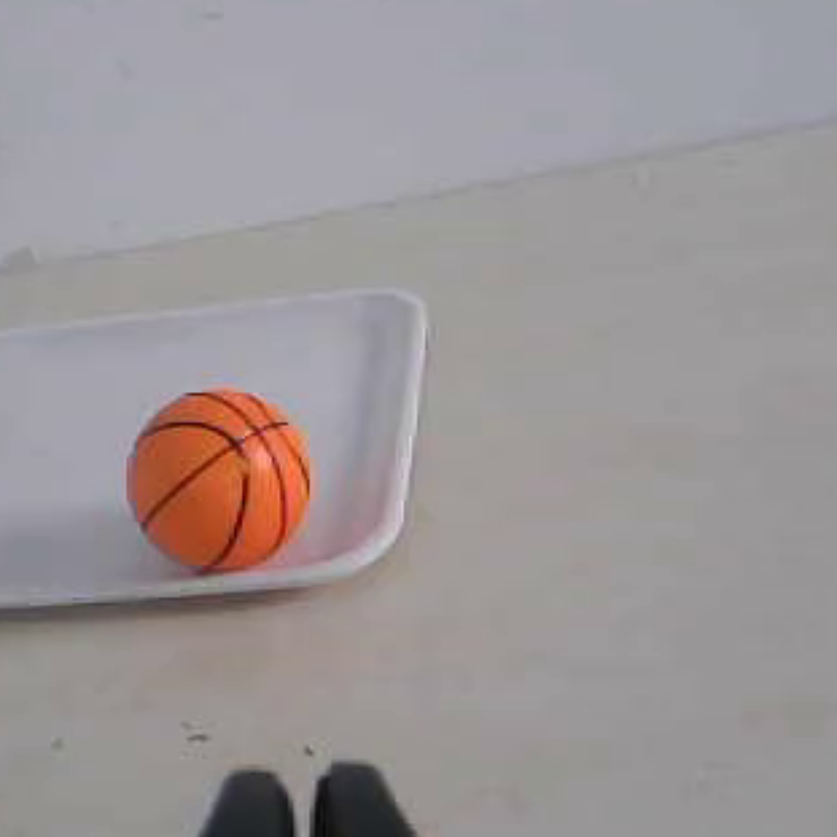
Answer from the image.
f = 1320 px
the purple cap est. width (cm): not in view
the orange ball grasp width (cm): 5.9
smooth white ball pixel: not in the image
